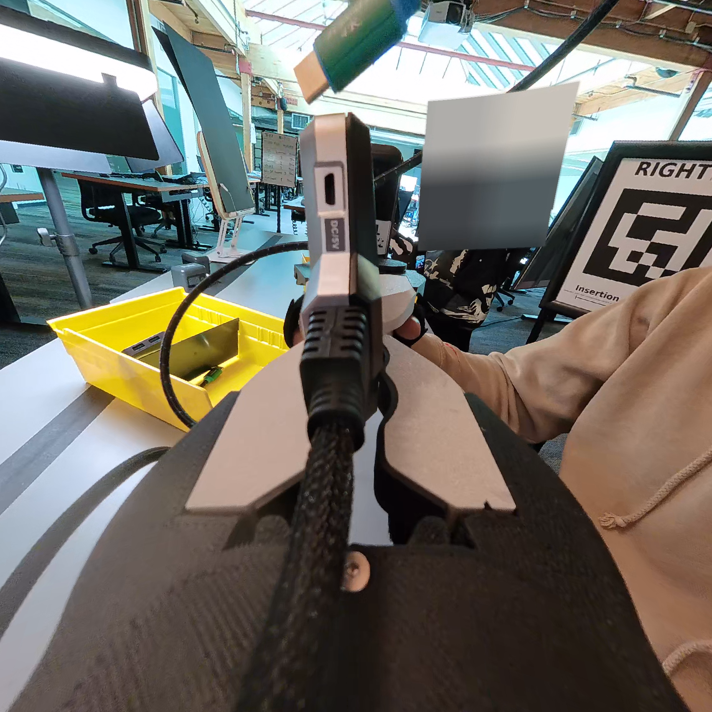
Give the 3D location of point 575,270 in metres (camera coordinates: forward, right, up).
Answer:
(0.638, 0.449, 0.174)

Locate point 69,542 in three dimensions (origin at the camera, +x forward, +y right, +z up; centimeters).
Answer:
(28.1, -26.5, -17.3)

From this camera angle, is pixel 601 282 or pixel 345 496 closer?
pixel 345 496

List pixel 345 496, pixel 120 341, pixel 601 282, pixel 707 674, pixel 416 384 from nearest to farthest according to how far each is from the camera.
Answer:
pixel 345 496
pixel 416 384
pixel 707 674
pixel 120 341
pixel 601 282

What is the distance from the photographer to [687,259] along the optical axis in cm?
52.2

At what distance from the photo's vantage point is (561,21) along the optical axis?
12.523ft

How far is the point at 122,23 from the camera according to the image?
14.533 feet

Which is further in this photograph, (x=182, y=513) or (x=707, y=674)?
(x=707, y=674)

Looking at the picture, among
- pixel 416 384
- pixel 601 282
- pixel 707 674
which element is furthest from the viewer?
pixel 601 282

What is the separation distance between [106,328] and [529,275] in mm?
938

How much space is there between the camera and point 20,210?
4.319 meters

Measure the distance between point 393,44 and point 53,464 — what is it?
0.487 metres

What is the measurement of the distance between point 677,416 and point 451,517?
348 millimetres

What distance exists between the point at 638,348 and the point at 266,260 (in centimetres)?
112.4

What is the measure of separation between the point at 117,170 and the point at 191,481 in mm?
4985

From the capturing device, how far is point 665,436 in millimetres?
283

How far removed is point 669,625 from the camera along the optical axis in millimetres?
242

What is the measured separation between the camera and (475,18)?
12.554 feet

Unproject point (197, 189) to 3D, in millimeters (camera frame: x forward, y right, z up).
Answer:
(3334, -1701, 1777)

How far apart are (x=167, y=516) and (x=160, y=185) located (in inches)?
137.01

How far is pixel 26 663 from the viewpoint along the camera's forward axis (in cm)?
21.3

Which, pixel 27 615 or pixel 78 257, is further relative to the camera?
pixel 78 257

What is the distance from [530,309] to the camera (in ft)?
11.742
